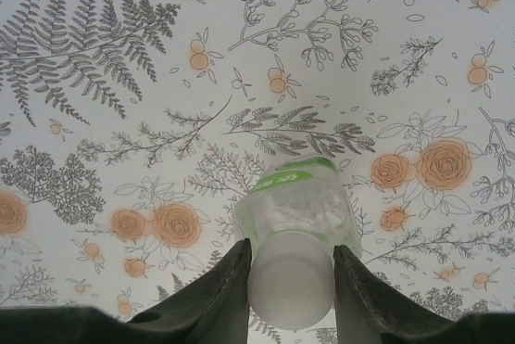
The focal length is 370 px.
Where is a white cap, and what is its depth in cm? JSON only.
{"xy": [291, 286], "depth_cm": 13.2}
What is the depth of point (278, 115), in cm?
26.7
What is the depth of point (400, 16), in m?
0.24
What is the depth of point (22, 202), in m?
0.30
